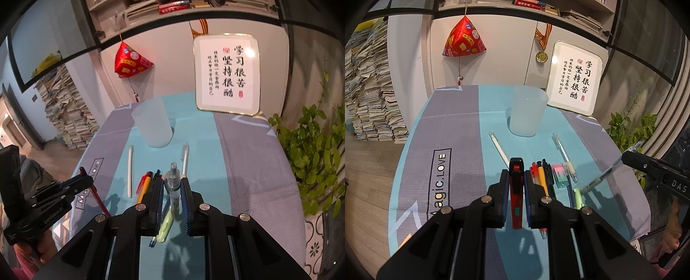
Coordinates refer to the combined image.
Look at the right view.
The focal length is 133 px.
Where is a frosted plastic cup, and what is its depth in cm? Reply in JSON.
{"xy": [528, 112], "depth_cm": 24.8}
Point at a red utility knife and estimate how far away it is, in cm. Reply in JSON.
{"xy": [516, 193], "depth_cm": 11.5}
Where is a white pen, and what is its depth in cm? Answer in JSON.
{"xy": [498, 150], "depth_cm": 25.3}
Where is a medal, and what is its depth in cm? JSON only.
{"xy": [541, 56], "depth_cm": 57.6}
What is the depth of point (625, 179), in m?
0.247
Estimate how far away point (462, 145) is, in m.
0.248
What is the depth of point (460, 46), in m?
0.366
